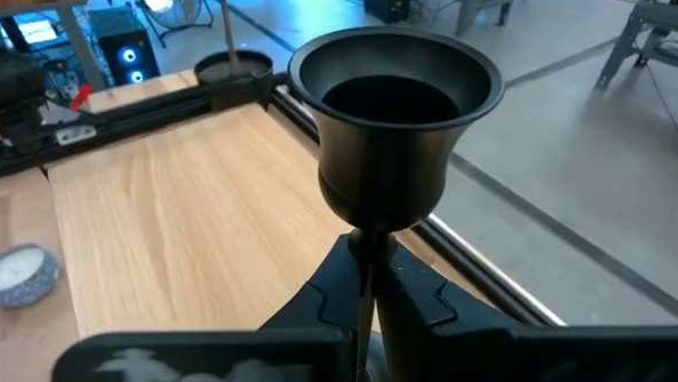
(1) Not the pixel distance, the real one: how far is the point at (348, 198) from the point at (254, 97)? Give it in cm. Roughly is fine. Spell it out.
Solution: fifty-three centimetres
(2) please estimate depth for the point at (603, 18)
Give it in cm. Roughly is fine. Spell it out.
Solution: three hundred forty centimetres
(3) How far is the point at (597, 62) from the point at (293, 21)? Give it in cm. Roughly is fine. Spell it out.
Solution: two hundred forty-two centimetres
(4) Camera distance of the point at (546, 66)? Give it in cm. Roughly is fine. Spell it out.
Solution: two hundred sixty-eight centimetres
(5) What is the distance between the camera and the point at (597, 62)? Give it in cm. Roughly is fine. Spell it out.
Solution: two hundred seventy-four centimetres
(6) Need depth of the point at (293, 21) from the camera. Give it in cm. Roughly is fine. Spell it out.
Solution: three hundred twenty-one centimetres
